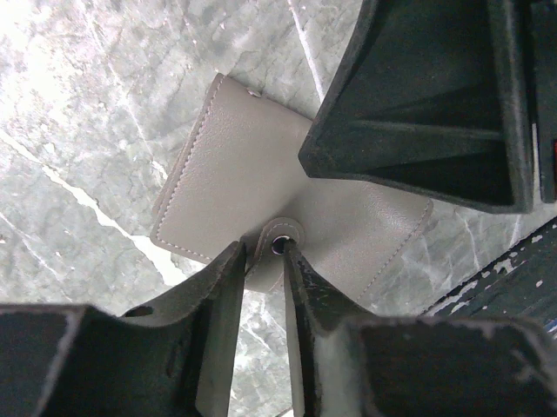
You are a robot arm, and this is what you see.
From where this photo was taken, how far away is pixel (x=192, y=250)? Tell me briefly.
Looks like 15.6 cm.
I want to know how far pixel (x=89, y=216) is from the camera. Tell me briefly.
15.9 cm or so.
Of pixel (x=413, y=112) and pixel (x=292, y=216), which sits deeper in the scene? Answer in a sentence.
The more distant is pixel (x=292, y=216).
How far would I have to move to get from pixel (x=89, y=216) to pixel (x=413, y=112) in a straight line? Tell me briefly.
14.5 cm
